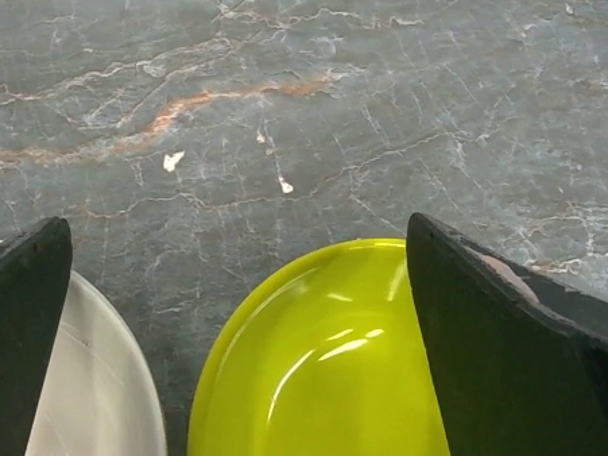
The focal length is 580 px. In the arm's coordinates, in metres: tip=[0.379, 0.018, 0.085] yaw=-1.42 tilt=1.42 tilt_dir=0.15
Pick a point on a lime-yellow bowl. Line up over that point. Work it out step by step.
Lime-yellow bowl: pixel (313, 405)
Where the gripper would land: (233, 313)
Offset right in the image ≈ 0.026 m
Offset up in the image ≈ -0.033 m
Image right, in the arm's axes = (cos(yaw), sin(yaw)) = (cos(-1.42), sin(-1.42)) = (0.150, -0.989)
Image up, in the arm's axes = (-sin(yaw), cos(yaw)) = (0.989, 0.150)
Move = offset right · image right + offset up · image up = 0.026 · (0.150, -0.989) + (-0.033) · (0.989, 0.150) = (-0.029, -0.031) m
Target = tip + move = (0.379, 0.018) + (-0.029, -0.031) = (0.350, -0.013) m
Distance to move = √((-0.029)² + (-0.031)²) = 0.042 m
Lined up to begin with (within 0.02 m)? 0.042 ≥ 0.02, so no
